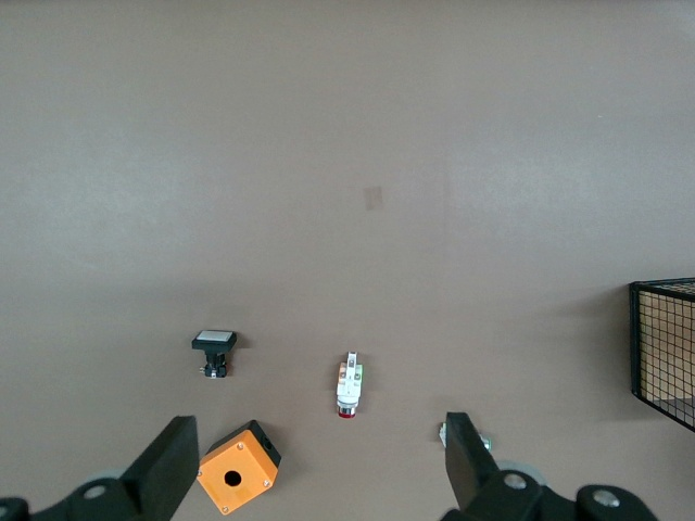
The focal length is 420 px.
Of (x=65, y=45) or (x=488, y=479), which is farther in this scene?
(x=65, y=45)

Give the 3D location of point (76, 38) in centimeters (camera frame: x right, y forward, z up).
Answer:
(-35.4, 53.9, 29.3)

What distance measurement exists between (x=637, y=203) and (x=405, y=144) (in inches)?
12.40

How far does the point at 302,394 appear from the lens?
22.78 inches

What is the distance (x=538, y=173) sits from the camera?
1.790 feet

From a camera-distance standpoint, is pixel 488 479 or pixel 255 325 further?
pixel 255 325

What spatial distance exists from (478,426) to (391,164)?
375 millimetres

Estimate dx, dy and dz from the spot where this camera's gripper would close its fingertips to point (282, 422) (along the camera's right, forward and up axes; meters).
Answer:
(-0.084, 0.419, -0.157)

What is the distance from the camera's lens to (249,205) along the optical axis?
0.56 meters

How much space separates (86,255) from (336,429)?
1.362ft

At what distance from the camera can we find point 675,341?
1.637ft

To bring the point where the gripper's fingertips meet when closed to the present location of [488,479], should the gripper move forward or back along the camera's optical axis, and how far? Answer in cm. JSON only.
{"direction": "back", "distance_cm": 5.3}

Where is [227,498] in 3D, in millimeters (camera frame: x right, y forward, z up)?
(-156, 527, -295)

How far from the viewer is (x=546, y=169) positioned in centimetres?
54.5

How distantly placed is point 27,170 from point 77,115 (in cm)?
10.1

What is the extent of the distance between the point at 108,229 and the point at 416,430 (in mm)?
501

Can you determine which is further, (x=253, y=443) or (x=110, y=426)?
(x=110, y=426)

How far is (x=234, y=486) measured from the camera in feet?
1.72

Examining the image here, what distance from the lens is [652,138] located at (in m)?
0.54

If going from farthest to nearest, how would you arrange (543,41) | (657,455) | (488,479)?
(657,455) > (543,41) > (488,479)

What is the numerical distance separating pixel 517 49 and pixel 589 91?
107 mm

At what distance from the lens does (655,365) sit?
0.54m

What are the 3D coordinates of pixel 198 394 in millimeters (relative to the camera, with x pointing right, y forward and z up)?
(-212, 581, -179)

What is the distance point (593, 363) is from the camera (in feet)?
1.86

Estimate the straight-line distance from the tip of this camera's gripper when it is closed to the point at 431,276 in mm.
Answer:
416

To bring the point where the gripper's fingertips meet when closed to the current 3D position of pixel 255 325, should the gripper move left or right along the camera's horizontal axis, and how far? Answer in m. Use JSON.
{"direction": "left", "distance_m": 0.119}

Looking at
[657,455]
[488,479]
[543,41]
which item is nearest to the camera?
[488,479]
